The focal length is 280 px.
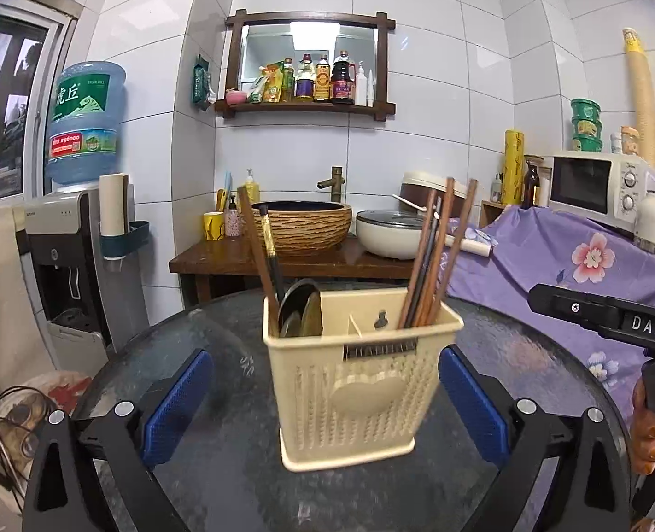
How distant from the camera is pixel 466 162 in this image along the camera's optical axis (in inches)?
47.25

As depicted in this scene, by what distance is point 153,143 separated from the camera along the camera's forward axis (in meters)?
0.73

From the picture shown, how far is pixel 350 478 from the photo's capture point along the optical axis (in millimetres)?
210

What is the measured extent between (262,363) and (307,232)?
0.51 meters

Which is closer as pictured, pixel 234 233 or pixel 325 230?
pixel 325 230

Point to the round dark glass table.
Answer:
(244, 492)

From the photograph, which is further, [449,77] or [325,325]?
[449,77]

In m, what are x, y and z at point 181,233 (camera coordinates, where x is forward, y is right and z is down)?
(0.892, -0.509, -0.113)

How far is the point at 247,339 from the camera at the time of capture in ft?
1.44

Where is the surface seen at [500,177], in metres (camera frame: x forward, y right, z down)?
(1.157, 0.855, -0.437)

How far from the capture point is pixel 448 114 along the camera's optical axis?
112.4cm

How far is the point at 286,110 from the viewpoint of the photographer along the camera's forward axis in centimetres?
108.9

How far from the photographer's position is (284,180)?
1191 millimetres

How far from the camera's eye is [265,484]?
0.20m

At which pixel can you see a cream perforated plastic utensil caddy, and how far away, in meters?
[355, 372], 0.182 meters

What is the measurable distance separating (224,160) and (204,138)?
0.17 metres

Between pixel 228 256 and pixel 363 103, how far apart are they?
31.88 inches

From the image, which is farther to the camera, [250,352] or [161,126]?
[161,126]

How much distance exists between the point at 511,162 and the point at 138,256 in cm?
158.6
